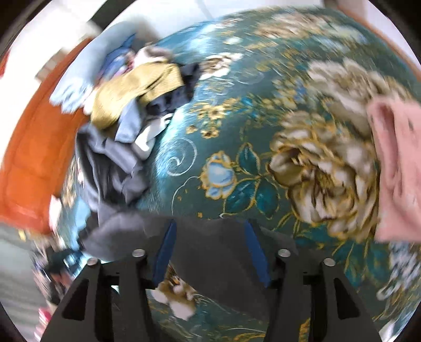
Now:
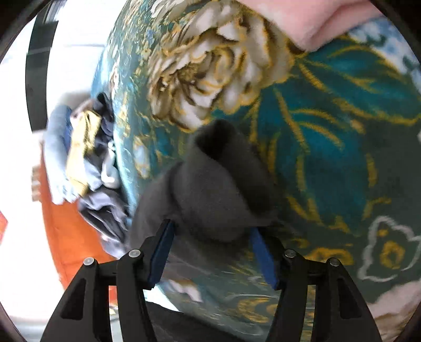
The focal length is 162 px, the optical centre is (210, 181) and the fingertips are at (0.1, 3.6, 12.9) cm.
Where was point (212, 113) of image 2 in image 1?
[320, 224]
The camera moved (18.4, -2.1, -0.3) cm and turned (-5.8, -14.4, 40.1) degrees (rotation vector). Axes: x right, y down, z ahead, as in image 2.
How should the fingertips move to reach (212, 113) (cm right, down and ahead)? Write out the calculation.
In image 1: (320, 224)
Lens distortion: too large to triangulate
Depth by eye ≈ 13.4 cm
Right of the camera ≈ 0.2 cm
Down from the camera ≈ -5.9 cm
Offset = (right, down, depth) - fingertips = (0.2, -5.9, 13.4) - (0.1, 3.6, 12.9) = (0.1, -9.5, 0.5) cm
Between the fingers? no
